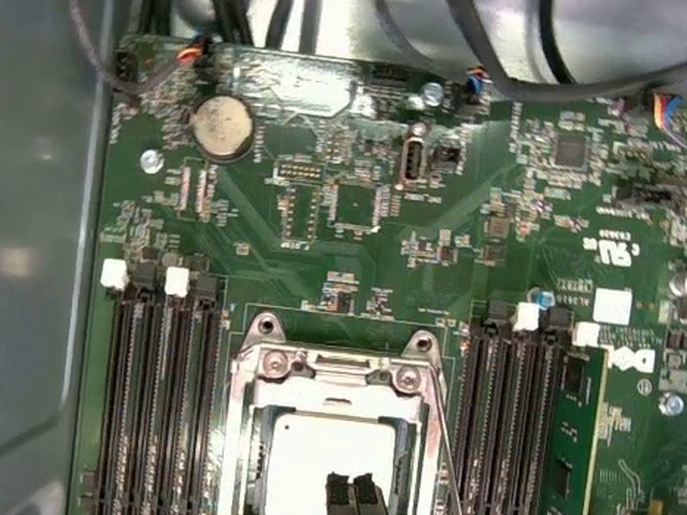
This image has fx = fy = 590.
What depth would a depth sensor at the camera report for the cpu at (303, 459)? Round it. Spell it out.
twenty centimetres

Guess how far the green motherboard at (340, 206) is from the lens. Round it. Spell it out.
twenty-one centimetres

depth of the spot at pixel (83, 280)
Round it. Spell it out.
twenty centimetres

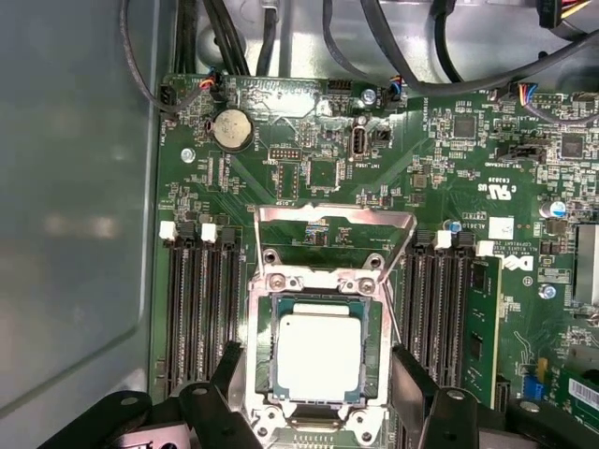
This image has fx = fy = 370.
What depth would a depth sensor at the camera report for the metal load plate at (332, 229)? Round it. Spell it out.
twenty centimetres

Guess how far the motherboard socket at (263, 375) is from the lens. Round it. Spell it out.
twenty centimetres

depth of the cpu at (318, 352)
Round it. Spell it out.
nineteen centimetres

